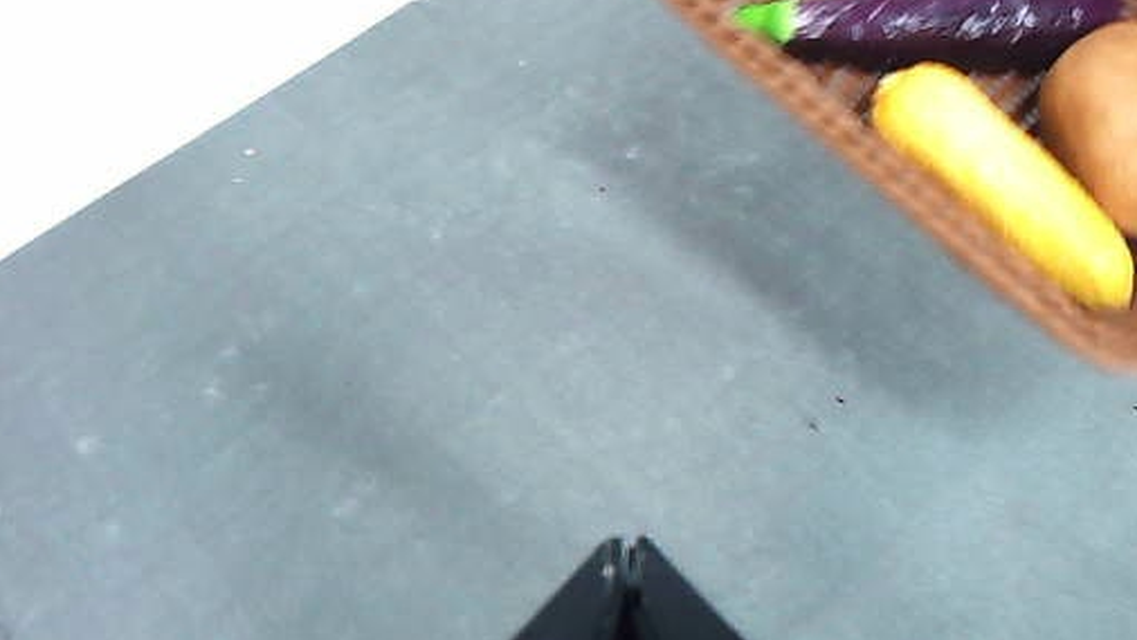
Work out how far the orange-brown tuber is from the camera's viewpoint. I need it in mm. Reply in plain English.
That's 425 mm.
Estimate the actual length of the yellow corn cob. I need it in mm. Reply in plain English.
Around 133 mm long.
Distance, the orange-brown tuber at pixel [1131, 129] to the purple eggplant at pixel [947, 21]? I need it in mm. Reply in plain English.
Estimated: 95 mm.
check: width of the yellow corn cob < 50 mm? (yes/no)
Yes.
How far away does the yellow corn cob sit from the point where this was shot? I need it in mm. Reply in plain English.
The yellow corn cob sits about 424 mm away.
